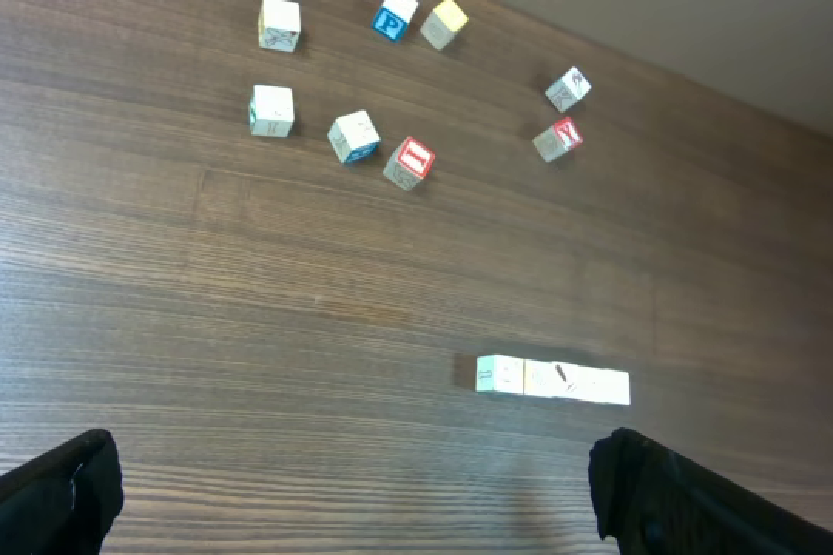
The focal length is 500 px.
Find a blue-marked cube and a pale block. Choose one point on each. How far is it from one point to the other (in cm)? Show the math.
Blue-marked cube: at (352, 136), depth ≈ 42.0 cm
Pale block: at (273, 107), depth ≈ 40.0 cm
Difference in the image plane ≈ 6.5 cm
Depth difference = 42.0 − 40.0 = 2.0 cm
Distance = √(difference in the image plane² + depth difference²) = √(6.5² + 2.0²) = 6.8 cm
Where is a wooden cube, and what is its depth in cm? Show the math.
Pixel: (279, 23)
Opposite edges: (258, 26), (300, 26)
Span in the image = 300 − 258 = 42 px
True span ≈ 3.5 cm
Distance = focal length × true span / span in the image = 500 × 3.5 / 42 = 41.7 cm
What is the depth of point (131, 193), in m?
0.373
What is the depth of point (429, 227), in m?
0.461
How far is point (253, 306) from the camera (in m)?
0.386
